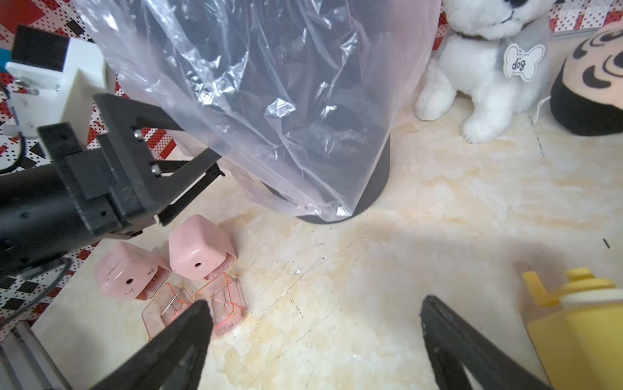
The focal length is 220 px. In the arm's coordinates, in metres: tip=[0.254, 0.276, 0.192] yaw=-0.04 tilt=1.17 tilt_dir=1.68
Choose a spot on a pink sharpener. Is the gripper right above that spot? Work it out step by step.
Pink sharpener: pixel (133, 272)
Going straight down, the gripper lands at: (372, 355)
Gap right in the picture ~ -0.320 m
Gap up in the picture ~ 0.091 m
Picture right, in the arm's axes = (cos(yaw), sin(yaw)) = (cos(-0.04), sin(-0.04)) = (0.999, -0.040)
Picture up, in the arm's axes = (-sin(yaw), cos(yaw)) = (0.040, 0.999)
Move = gap right * picture right + gap up * picture up = -0.320 * (0.999, -0.040) + 0.091 * (0.040, 0.999) = (-0.316, 0.104) m
Target = tip + move = (0.254, 0.276) + (-0.316, 0.104) = (-0.062, 0.380) m
Distance to move = sqrt((-0.316)**2 + 0.104**2) = 0.333 m
Lined up (within 0.02 m)? 0.333 >= 0.02, so no
